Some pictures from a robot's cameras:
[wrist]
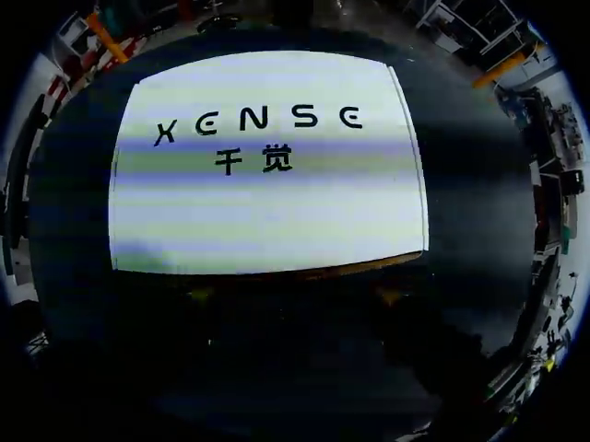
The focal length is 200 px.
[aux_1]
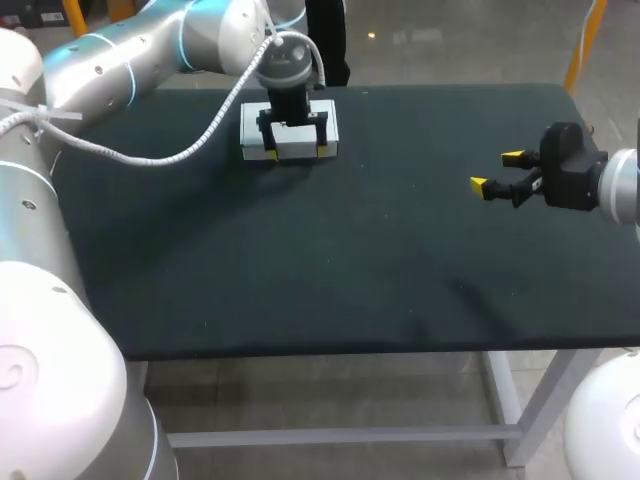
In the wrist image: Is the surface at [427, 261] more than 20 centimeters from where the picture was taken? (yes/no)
no
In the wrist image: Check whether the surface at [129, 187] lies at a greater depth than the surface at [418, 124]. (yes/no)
no
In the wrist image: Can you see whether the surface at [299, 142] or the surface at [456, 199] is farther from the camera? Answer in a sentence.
Of the surface at [299, 142] and the surface at [456, 199], the one sitting further away is the surface at [456, 199].
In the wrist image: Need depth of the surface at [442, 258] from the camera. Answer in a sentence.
The image puts the surface at [442, 258] at a depth of 14.3 centimeters.
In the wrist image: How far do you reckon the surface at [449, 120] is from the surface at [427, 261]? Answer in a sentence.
From the surface at [449, 120] to the surface at [427, 261] it is 16.6 centimeters.
